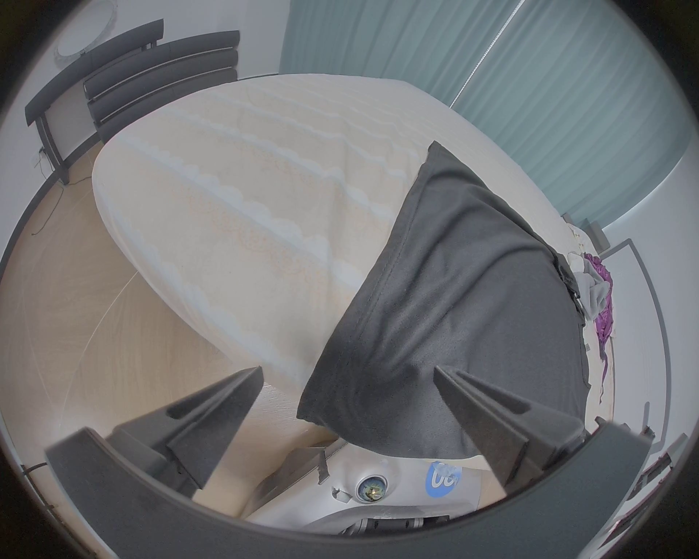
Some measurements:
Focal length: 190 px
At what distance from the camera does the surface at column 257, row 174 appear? 14.4 centimeters.
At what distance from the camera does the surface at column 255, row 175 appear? 14.3 centimeters.
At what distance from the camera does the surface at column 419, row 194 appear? 19.1 centimeters.
